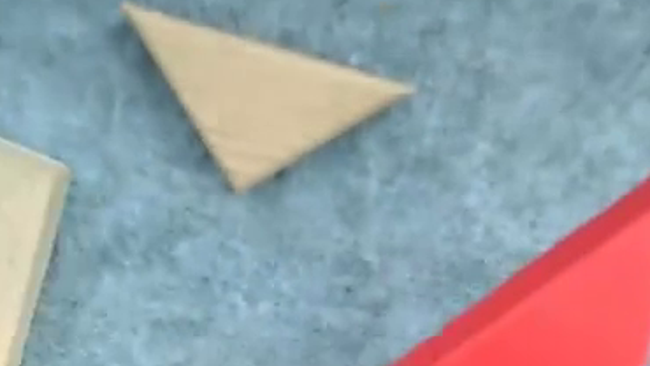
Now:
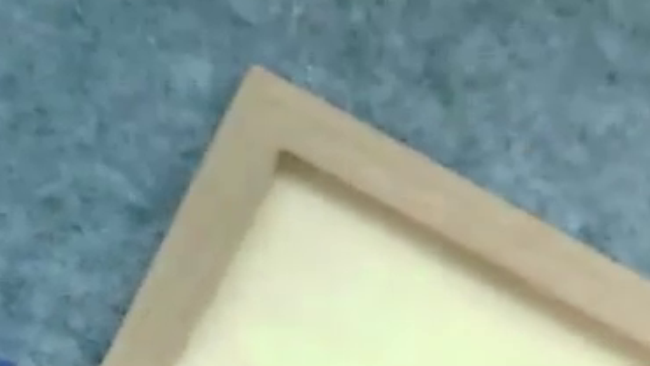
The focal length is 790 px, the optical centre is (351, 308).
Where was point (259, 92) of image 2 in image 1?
out of view
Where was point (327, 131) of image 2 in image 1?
out of view
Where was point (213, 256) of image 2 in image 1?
out of view
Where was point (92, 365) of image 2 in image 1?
out of view
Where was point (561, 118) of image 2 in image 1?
out of view
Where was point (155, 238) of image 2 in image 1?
out of view
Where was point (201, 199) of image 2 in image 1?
out of view
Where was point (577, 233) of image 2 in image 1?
out of view
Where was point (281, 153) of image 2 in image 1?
out of view
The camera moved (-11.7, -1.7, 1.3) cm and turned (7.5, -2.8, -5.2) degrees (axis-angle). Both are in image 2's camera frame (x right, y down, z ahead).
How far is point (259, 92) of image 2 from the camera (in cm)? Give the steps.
Same point in image 1: out of view, so can't triangulate
Estimated depth ≈ 12.7 cm
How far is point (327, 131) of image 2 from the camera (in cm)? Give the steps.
Same point in image 1: out of view, so can't triangulate
Estimated depth ≈ 12.7 cm
